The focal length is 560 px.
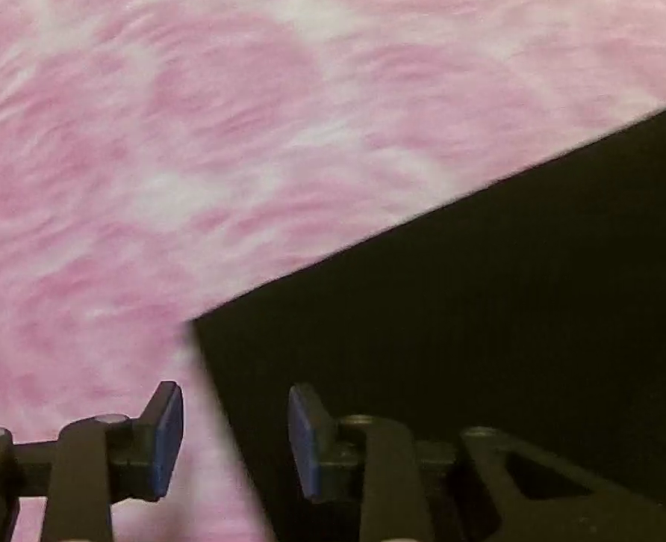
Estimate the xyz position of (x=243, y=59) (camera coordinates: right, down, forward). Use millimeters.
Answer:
(-48, -121, 303)

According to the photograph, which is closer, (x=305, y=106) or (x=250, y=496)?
(x=250, y=496)

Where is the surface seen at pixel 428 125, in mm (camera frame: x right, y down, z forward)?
(52, -75, 288)

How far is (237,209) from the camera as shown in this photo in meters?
0.261

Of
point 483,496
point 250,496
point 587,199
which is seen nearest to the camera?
point 483,496

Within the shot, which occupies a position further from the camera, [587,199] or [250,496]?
[587,199]

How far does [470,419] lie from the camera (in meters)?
0.220

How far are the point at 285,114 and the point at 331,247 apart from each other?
0.267 ft

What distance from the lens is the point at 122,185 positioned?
0.264 metres

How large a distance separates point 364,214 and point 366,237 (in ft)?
0.041

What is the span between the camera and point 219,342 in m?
0.231

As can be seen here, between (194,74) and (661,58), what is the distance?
0.319 m

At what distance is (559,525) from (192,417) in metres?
0.175

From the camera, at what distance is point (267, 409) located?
0.219m

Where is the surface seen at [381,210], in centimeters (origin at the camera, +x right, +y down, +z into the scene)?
(2.3, -2.8, 26.4)

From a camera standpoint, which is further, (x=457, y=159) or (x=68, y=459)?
(x=457, y=159)

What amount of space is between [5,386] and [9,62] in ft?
0.703

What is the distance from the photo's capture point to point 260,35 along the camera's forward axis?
1.024ft

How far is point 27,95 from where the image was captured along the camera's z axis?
0.945ft

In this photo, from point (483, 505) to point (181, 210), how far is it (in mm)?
214

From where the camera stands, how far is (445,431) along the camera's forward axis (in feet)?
0.710

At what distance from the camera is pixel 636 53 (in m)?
0.331

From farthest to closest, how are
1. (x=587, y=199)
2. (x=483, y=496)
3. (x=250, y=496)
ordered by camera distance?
(x=587, y=199) → (x=250, y=496) → (x=483, y=496)
